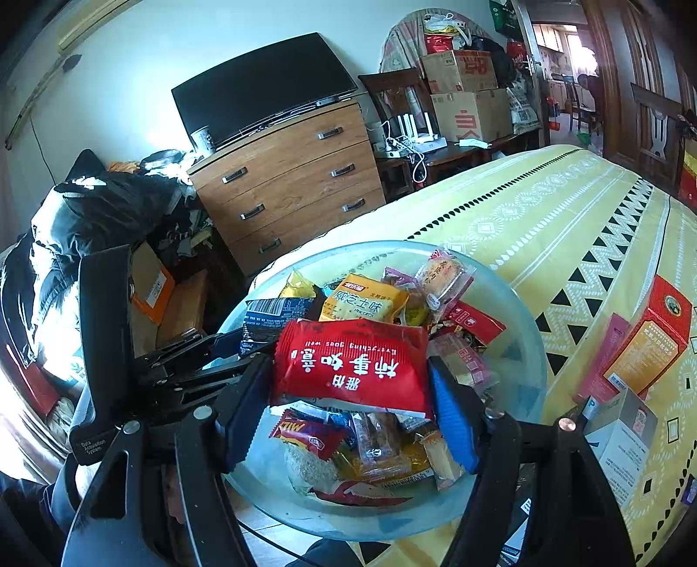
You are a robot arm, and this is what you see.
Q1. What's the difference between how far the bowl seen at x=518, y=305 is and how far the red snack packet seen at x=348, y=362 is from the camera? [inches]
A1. 4.9

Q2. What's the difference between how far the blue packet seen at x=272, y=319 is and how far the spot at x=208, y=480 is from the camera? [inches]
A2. 5.6

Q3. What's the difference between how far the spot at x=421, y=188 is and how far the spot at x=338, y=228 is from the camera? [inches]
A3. 24.4

